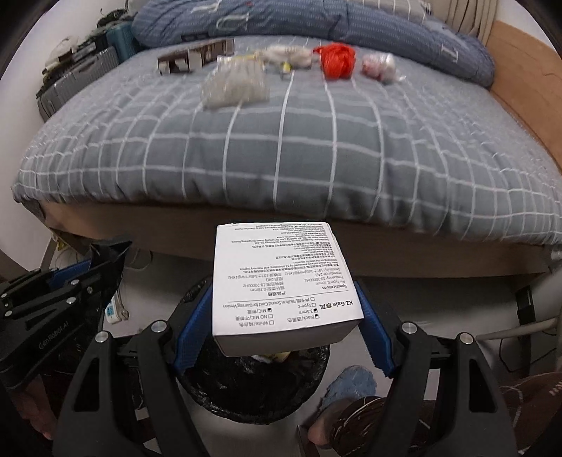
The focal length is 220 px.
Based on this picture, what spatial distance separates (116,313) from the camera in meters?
0.517

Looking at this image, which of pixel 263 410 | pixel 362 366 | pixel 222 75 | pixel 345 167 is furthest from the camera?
pixel 362 366

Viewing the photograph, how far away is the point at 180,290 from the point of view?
608 mm

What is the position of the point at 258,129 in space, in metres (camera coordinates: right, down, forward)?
(-0.025, -0.093, 0.185)

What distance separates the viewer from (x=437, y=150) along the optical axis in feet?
0.637

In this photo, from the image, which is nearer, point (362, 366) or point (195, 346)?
point (195, 346)

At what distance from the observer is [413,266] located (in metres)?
0.337

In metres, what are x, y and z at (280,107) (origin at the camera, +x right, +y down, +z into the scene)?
(-0.005, -0.121, 0.192)

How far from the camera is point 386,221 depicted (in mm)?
209

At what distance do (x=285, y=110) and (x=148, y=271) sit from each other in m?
0.702

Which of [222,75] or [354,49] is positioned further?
[354,49]

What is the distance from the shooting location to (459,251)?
11.01 inches

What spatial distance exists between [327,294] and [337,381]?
53.8 cm

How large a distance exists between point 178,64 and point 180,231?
12.07 inches

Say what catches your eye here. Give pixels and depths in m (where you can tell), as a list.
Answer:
- black-lined waste bin (253, 393): 0.321 m
- red plastic bag (335, 61): 0.243 m
- rolled blue quilt (281, 21)
- brown carton (193, 59): 0.264 m
- clear bubble-wrap bag (235, 84)
- grey suitcase (77, 77)

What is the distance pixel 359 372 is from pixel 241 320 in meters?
0.562

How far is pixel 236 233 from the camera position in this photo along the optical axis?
117 mm

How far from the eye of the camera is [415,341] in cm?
6.1
